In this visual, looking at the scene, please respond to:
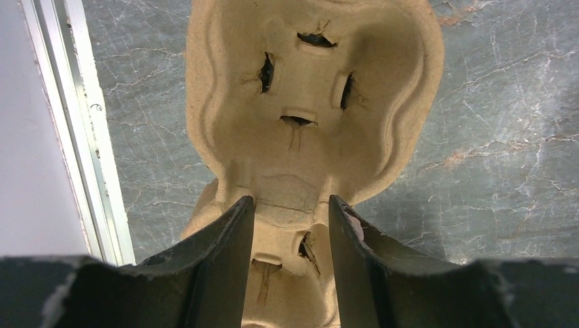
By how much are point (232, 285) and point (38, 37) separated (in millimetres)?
256

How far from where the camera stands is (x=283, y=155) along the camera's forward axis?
150mm

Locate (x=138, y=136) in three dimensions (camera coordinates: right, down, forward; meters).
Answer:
(-0.120, -0.022, 0.226)

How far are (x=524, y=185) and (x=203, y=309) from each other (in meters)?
0.264

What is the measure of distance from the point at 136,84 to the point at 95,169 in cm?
10.0

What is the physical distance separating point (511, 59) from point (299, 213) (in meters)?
0.175

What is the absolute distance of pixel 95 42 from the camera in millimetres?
197

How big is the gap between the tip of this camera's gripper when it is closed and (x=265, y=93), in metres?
0.061

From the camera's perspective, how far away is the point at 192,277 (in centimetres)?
5.8

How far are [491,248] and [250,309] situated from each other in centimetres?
21.8

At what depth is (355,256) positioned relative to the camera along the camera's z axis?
82mm

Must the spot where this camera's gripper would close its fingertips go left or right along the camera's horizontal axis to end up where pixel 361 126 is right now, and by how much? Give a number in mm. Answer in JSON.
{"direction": "right", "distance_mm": 36}

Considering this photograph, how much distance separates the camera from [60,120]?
25.9 cm

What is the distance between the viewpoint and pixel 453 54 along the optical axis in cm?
19.2

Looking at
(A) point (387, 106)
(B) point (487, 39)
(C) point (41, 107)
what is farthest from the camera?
(C) point (41, 107)

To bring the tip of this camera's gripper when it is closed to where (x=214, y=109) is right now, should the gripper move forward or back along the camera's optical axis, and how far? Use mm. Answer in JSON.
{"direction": "back", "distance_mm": 21}

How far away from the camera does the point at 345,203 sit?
0.419ft

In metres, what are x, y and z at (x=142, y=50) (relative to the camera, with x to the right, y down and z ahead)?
(-0.103, -0.077, 0.199)

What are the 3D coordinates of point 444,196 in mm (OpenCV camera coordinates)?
(123, 26, 239)

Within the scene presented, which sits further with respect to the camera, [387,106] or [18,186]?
[18,186]

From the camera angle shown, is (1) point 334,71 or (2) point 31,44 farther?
(2) point 31,44

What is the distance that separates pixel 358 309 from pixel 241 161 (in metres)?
0.088

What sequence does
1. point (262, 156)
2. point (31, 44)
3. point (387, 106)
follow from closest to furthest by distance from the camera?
point (387, 106)
point (262, 156)
point (31, 44)

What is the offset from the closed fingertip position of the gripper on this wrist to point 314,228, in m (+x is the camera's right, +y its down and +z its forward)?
(0.016, 0.024, 0.050)

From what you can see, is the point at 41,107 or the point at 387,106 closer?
the point at 387,106

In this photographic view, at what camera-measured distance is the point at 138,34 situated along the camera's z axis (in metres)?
0.194

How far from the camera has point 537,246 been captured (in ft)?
0.847
